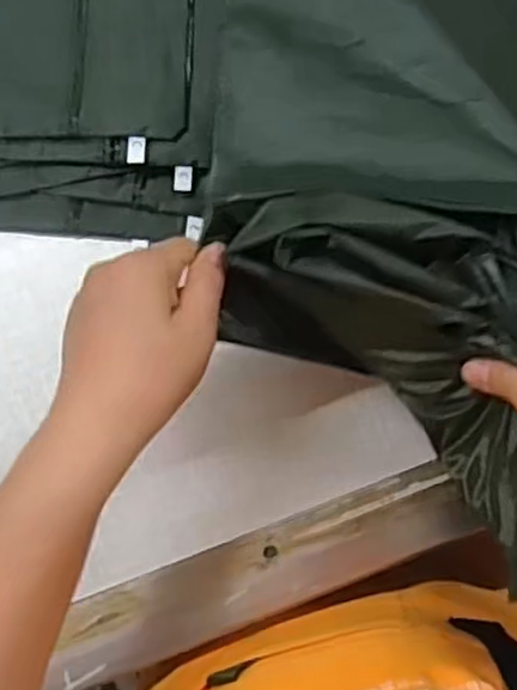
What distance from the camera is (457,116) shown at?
41.0 centimetres

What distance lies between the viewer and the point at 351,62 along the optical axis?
0.41 meters

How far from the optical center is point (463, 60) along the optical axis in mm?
420

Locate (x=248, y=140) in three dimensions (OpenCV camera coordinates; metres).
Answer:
(-0.005, -0.104, 0.405)

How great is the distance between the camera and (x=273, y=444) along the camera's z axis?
0.50 metres

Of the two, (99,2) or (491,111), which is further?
(99,2)

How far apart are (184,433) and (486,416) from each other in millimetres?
185

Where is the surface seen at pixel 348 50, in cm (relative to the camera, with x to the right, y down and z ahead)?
(4.7, -15.3, 41.3)

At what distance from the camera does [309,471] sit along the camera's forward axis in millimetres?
493

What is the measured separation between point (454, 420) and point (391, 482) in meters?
0.07

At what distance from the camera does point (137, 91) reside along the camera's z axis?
1.633ft

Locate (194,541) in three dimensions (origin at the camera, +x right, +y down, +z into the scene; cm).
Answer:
(-3.8, 11.8, 48.4)

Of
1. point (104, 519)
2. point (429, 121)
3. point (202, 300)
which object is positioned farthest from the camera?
point (104, 519)

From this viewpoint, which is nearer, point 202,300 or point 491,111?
point 202,300

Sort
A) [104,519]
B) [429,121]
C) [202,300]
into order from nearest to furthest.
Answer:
[202,300]
[429,121]
[104,519]

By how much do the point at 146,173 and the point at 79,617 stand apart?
0.27 meters

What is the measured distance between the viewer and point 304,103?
0.41 metres

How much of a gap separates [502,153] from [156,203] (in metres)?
0.21

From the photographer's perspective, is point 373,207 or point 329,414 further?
point 329,414

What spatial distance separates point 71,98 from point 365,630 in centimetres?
36.4

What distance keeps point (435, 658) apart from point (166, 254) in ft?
0.79

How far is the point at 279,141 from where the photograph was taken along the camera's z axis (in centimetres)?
40.7

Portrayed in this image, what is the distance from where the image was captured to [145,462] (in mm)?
489
